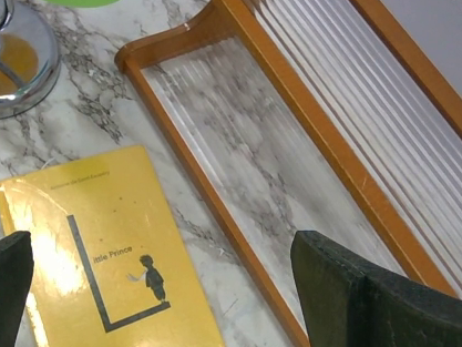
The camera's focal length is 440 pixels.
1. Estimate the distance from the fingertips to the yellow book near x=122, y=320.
9.7 inches
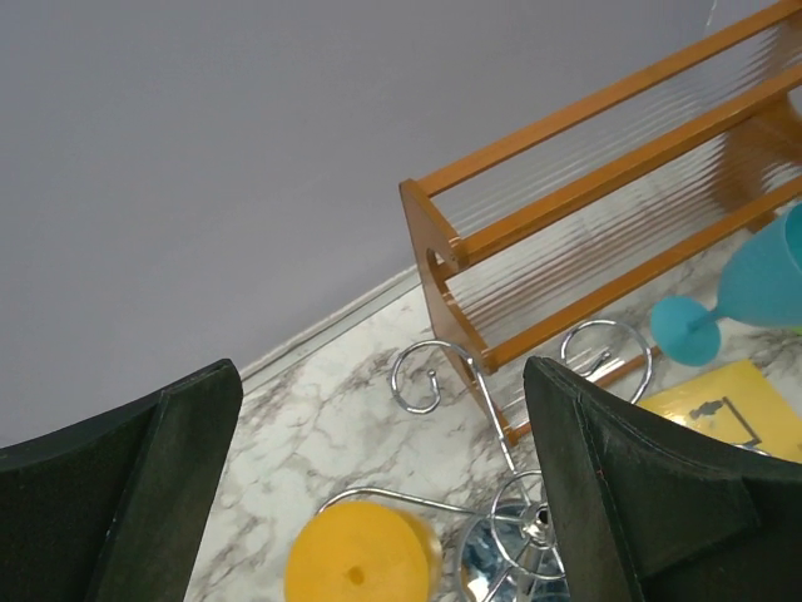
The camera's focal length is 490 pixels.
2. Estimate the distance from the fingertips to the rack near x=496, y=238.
11.3 inches
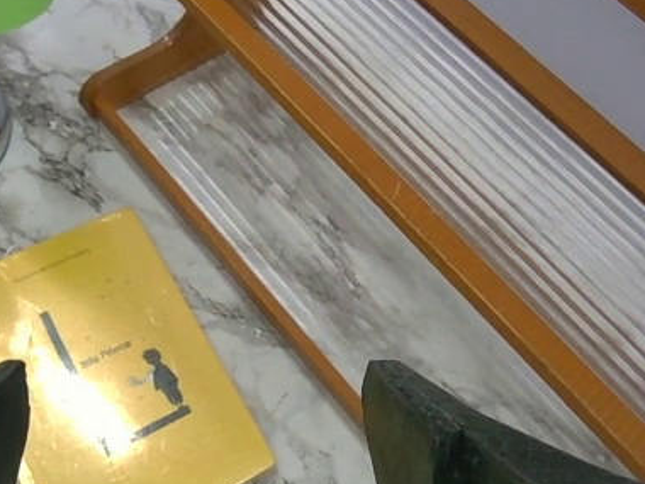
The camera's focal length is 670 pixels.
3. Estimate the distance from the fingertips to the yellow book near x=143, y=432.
11.5 inches
